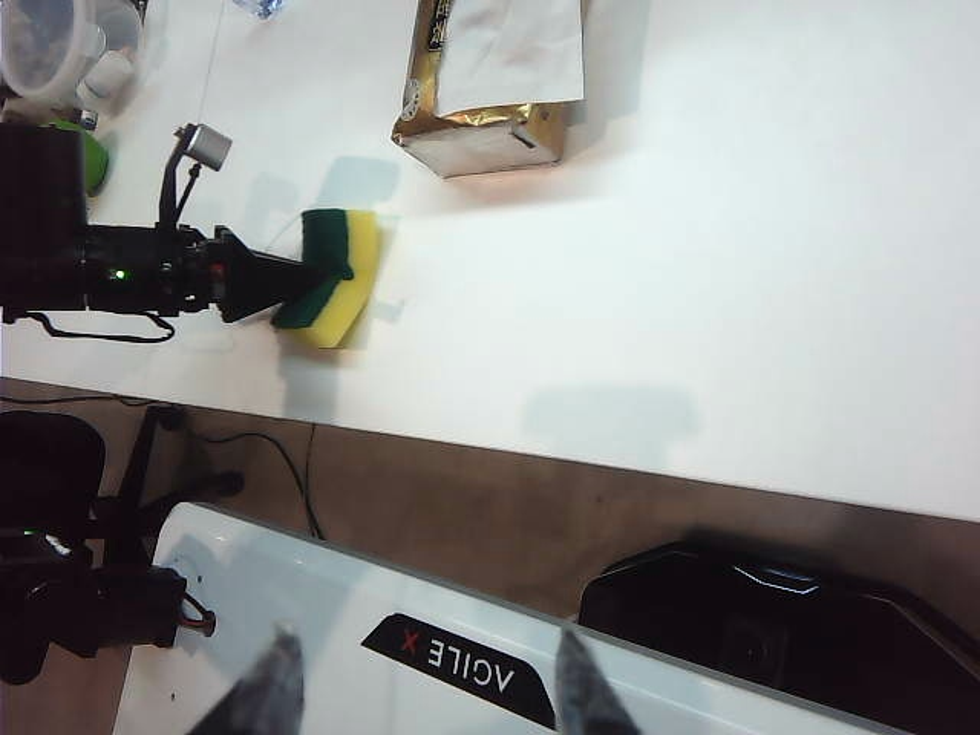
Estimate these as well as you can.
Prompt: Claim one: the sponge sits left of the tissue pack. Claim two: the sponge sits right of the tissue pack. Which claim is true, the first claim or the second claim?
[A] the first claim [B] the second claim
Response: A

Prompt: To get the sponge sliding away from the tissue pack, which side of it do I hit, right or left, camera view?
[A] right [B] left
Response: A

